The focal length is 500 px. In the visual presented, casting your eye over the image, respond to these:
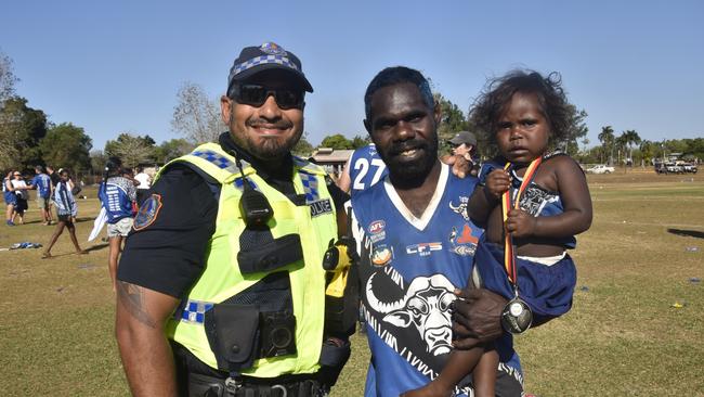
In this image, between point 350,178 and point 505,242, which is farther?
point 350,178

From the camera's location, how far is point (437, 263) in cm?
225

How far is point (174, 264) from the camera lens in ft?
5.98

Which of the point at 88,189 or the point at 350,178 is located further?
the point at 88,189

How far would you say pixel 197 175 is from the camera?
2.04 metres

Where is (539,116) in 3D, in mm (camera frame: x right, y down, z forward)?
(957, -416, 2529)

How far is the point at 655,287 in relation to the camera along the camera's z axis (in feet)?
26.2

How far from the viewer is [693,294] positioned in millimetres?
7492

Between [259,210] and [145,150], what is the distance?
79.3m

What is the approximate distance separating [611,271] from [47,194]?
1992cm

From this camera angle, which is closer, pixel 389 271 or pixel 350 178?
pixel 389 271

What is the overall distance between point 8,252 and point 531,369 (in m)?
13.8

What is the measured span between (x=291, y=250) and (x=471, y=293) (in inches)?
31.8

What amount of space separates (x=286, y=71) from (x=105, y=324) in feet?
20.3

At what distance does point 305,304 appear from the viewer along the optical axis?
2162 mm

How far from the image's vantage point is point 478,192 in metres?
2.35

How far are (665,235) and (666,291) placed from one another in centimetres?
657

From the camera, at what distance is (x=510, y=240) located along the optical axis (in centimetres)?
222

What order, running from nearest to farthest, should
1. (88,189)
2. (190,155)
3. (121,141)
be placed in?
(190,155) → (88,189) → (121,141)

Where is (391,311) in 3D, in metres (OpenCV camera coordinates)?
(0.18, 0.52, 2.28)

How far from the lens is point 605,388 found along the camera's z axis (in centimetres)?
464

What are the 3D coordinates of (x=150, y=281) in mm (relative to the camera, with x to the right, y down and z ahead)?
(-733, 301, 1802)

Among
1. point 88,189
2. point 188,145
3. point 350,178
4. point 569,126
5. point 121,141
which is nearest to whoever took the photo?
point 569,126
